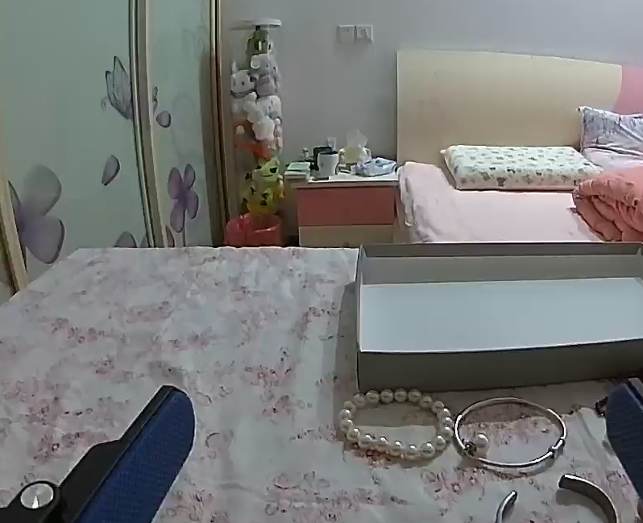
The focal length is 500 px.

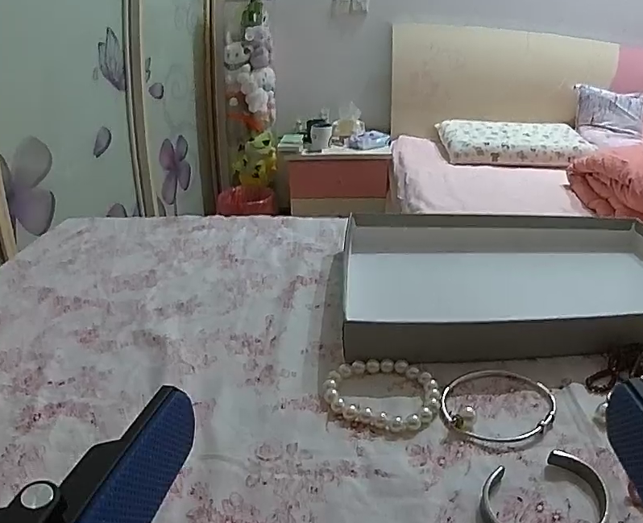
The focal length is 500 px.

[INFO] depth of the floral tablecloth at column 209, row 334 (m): 0.37
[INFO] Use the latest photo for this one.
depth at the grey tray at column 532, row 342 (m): 0.32
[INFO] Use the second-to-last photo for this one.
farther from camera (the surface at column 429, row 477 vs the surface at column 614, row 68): surface at column 614, row 68
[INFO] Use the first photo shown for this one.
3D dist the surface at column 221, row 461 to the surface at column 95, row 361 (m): 0.17
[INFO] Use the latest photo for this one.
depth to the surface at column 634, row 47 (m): 2.03
